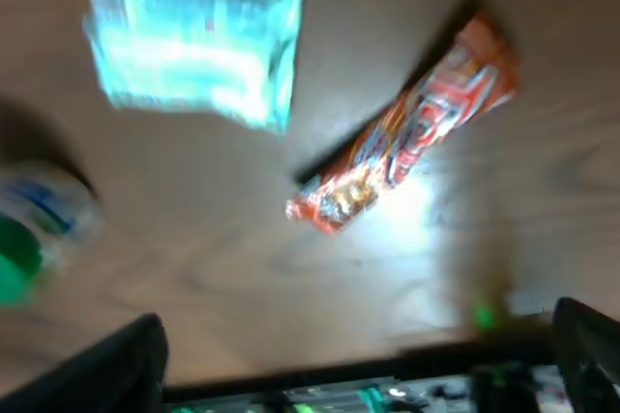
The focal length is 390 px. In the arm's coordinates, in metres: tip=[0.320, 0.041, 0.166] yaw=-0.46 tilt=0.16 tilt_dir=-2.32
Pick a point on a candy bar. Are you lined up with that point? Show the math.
Candy bar: at (407, 127)
Going straight down, the gripper lands at: (364, 96)
Gap right in the picture ≈ 0.026 m
Gap up in the picture ≈ -0.010 m
Picture right, in the arm's axes = (cos(yaw), sin(yaw)) = (cos(-0.46), sin(-0.46)) = (0.896, -0.444)
Picture up, in the arm's axes = (-sin(yaw), cos(yaw)) = (0.444, 0.896)
Move = gap right · picture right + gap up · picture up = 0.026 · (0.896, -0.444) + (-0.010) · (0.444, 0.896) = (0.019, -0.021) m
Target = tip + move = (0.320, 0.041) + (0.019, -0.021) = (0.339, 0.020) m
Length of the move = √(0.019² + (-0.021)²) = 0.028 m
Lined up (within 0.02 m)? 0.028 ≥ 0.02, so no
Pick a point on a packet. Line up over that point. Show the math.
Packet: at (199, 48)
Going straight down, the gripper lands at: (364, 96)
Gap right in the picture ≈ -0.088 m
Gap up in the picture ≈ 0.035 m
Picture right, in the arm's axes = (cos(yaw), sin(yaw)) = (cos(-0.46), sin(-0.46)) = (0.896, -0.444)
Picture up, in the arm's axes = (-sin(yaw), cos(yaw)) = (0.444, 0.896)
Move = gap right · picture right + gap up · picture up = -0.088 · (0.896, -0.444) + 0.035 · (0.444, 0.896) = (-0.063, 0.070) m
Target = tip + move = (0.320, 0.041) + (-0.063, 0.070) = (0.257, 0.111) m
Length of the move = √((-0.063)² + 0.070²) = 0.094 m
Lined up to begin with (within 0.02 m)? 0.094 ≥ 0.02, so no
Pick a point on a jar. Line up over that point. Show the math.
Jar: at (1, 252)
Going straight down, the gripper lands at: (364, 96)
Gap right in the picture ≈ -0.219 m
Gap up in the picture ≈ -0.077 m
Picture right, in the arm's axes = (cos(yaw), sin(yaw)) = (cos(-0.46), sin(-0.46)) = (0.896, -0.444)
Picture up, in the arm's axes = (-sin(yaw), cos(yaw)) = (0.444, 0.896)
Move = gap right · picture right + gap up · picture up = -0.219 · (0.896, -0.444) + (-0.077) · (0.444, 0.896) = (-0.230, 0.028) m
Target = tip + move = (0.320, 0.041) + (-0.230, 0.028) = (0.090, 0.069) m
Length of the move = √((-0.230)² + 0.028²) = 0.232 m
Lined up to begin with (within 0.02 m)? 0.232 ≥ 0.02, so no
